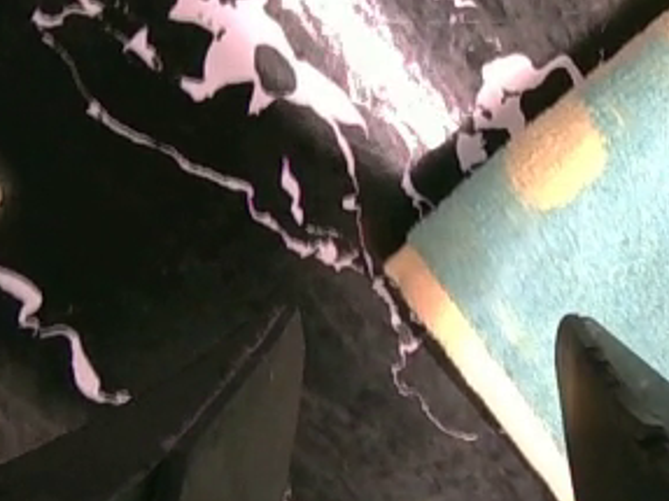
(1) How much further away from here is the spot at <315, 290> than the spot at <138, 453>? Answer in mm.
Solution: 91 millimeters
(2) Quick one: depth of the spot at <455, 343>? Answer in mm.
Solution: 173 millimeters
(3) So how far away from us is the spot at <488, 150> in this picture? Answer in mm.
Solution: 177 millimeters
(4) What distance separates the spot at <455, 343> from the spot at <36, 78>? Answer in mm.
Solution: 87 millimeters
(5) In terms of depth, which comes first from the camera: the spot at <546, 357> or the spot at <159, 47>?
Solution: the spot at <159, 47>
(6) what depth is the spot at <36, 78> at
Answer in mm.
Solution: 153 millimeters
